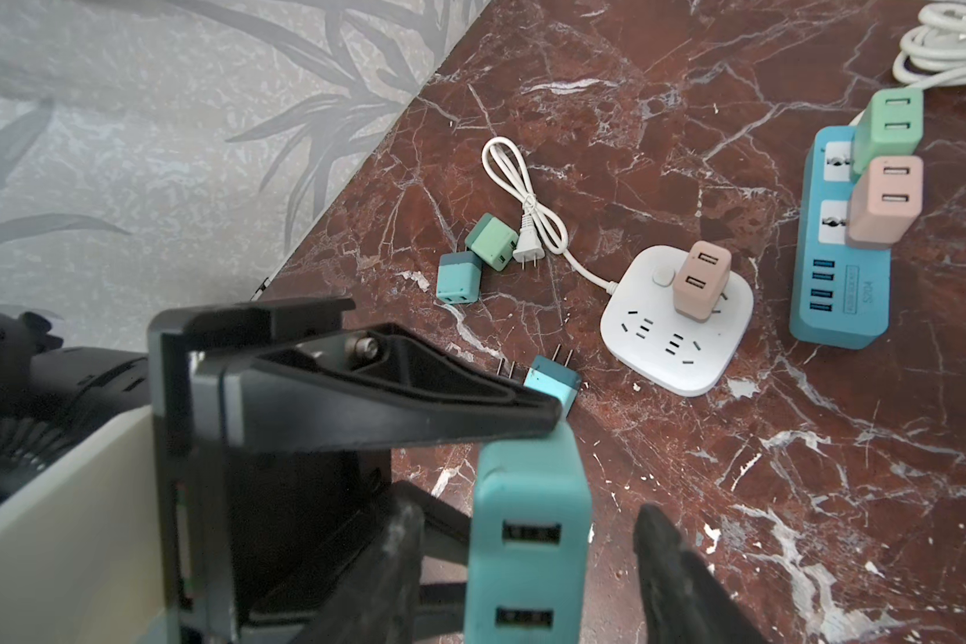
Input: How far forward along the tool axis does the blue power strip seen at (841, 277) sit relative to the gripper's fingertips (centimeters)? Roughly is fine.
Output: Estimated 19 cm.
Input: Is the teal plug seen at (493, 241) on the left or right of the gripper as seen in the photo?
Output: Going by the photo, left.
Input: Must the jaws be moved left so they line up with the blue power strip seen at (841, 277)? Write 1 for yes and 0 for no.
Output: 0
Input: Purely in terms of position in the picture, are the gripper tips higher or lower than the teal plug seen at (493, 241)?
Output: In the picture, the gripper tips appear lower than the teal plug seen at (493, 241).
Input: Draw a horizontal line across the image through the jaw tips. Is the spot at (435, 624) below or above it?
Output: The spot at (435, 624) appears below the jaw tips in the image.
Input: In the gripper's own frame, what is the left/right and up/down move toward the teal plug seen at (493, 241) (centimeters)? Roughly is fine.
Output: Move the gripper 3 cm left and 5 cm down.
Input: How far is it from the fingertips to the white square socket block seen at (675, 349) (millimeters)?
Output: Around 239 mm, I'd say.
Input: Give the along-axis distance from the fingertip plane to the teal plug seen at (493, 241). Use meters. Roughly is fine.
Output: Roughly 0.33 m ahead of the tips.
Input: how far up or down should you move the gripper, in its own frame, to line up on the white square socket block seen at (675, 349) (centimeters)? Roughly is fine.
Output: You'd move 8 cm down.
